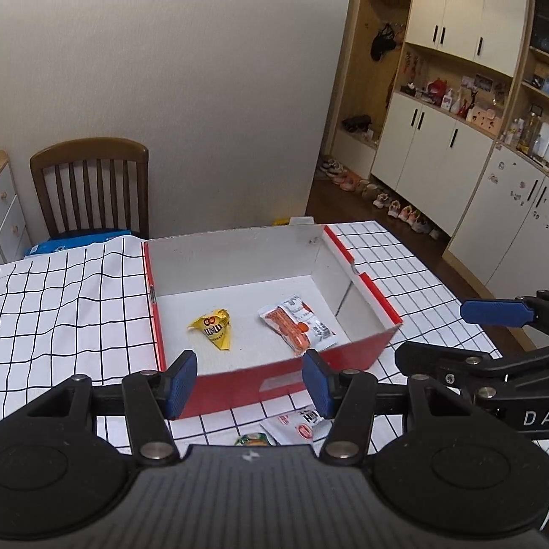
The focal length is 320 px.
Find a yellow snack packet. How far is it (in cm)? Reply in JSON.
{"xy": [214, 328], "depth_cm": 40.5}
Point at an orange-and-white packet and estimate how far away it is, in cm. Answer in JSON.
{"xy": [296, 324], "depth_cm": 42.0}
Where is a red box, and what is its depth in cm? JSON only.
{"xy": [279, 380], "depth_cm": 32.4}
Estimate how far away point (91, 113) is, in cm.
85.5
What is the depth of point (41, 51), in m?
0.627
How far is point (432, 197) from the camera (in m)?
1.985
